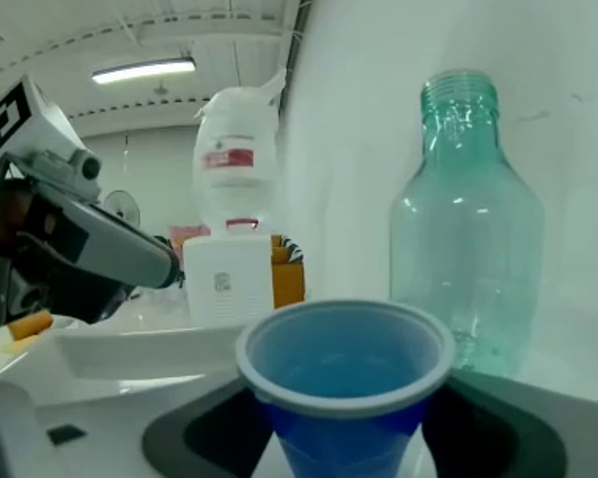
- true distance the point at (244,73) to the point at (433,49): 361 cm
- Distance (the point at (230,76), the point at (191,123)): 127 cm
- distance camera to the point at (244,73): 308 cm
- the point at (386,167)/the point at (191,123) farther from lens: The point at (191,123)
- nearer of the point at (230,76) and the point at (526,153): The point at (526,153)
